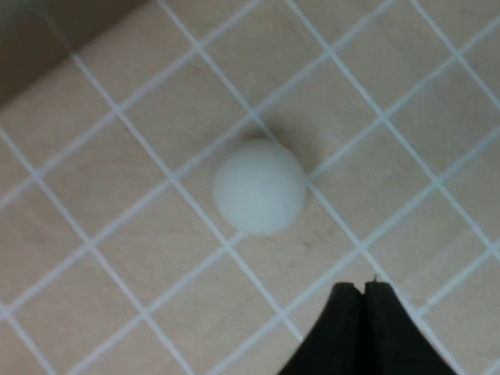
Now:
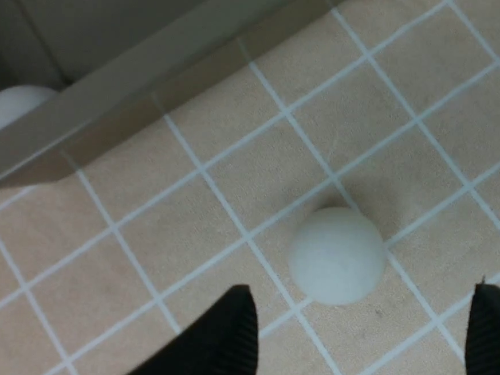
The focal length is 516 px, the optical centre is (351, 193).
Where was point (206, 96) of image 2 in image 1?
[117, 38]
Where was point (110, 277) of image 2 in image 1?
[37, 225]
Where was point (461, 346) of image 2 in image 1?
[381, 264]
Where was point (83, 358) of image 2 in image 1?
[22, 308]
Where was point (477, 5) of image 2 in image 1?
out of view
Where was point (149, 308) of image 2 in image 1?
[82, 253]
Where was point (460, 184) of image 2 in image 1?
[375, 115]
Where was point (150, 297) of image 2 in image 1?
[82, 243]
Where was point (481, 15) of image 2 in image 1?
out of view
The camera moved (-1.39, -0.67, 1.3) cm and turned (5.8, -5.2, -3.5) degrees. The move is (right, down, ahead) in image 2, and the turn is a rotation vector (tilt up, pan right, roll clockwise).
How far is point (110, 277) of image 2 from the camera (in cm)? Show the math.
Same point in image 1: (37, 225)
Lens distortion: small
Corrected for the turn = (37, 225) rotated by (-5.8, 5.2, 3.5) degrees = (93, 258)
Disparity in y = 258 - 277 = -19 px
Pixels from centre = 258 - 193 = 65 px
Depth = (focal length * move down - pixels from centre * move ahead) / disparity = (516 * (-0.67) - 65 * 1.3) / (-19) = (-345.72 - 84.5) / (-19) = -430.22 / (-19) = 22.6 cm
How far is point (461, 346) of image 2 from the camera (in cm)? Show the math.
Same point in image 1: (381, 264)
Lens distortion: small
Corrected for the turn = (381, 264) rotated by (-5.8, 5.2, 3.5) degrees = (423, 322)
Disparity in x = 423 - 461 = -38 px
Pixels from centre = 423 - 351 = 72 px
Depth = (focal length * move right - pixels from centre * move ahead) / disparity = (516 * (-1.39) - 72 * 1.3) / (-38) = (-717.24 - 93.6) / (-38) = -810.84 / (-38) = 21.3 cm
